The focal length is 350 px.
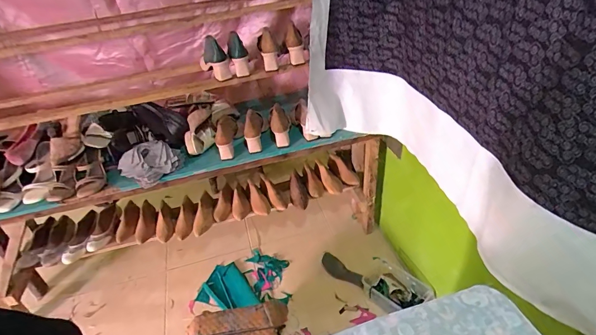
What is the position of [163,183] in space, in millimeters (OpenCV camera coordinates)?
(-470, 56, 1228)

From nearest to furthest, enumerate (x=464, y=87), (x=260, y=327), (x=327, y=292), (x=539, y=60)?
1. (x=539, y=60)
2. (x=464, y=87)
3. (x=260, y=327)
4. (x=327, y=292)

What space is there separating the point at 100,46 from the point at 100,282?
42.06 inches

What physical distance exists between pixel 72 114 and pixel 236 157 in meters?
0.588

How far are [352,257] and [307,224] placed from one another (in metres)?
0.298

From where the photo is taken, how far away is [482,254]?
0.829 m

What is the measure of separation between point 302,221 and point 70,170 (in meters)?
1.066

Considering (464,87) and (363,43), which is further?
(363,43)

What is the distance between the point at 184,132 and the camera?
1296mm

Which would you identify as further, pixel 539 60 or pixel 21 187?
pixel 21 187

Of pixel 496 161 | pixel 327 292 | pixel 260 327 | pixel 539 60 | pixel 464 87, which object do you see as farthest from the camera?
pixel 327 292

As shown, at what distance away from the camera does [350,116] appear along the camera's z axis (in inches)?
51.32

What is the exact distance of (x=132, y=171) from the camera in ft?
3.911

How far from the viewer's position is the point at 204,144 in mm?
1270

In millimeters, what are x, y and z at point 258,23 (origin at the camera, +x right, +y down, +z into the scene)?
(-153, -560, 1367)

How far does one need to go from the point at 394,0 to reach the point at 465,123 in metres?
0.535

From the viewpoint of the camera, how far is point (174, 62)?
5.143ft

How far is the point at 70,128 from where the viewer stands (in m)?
1.319

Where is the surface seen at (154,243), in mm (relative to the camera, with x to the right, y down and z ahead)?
(-723, 380, 1765)

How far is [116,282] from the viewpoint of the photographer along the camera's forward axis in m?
1.648

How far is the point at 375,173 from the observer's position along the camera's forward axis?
1.511 metres

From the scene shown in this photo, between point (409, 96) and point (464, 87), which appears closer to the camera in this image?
point (464, 87)

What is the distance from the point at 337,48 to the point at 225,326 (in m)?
0.998
